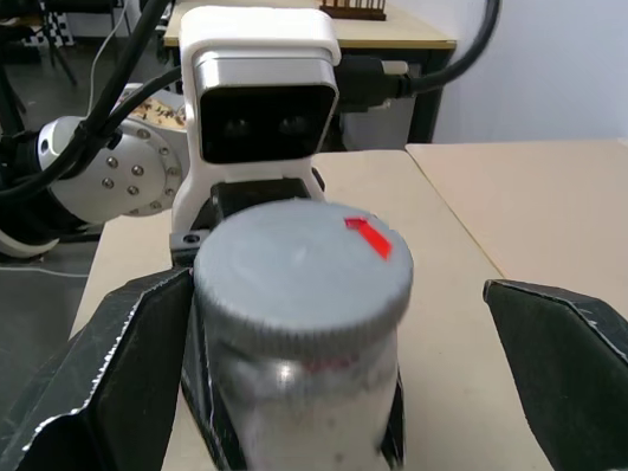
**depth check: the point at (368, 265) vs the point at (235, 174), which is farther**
the point at (235, 174)

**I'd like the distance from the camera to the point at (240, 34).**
12.8 cm

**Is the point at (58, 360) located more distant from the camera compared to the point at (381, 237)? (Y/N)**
N

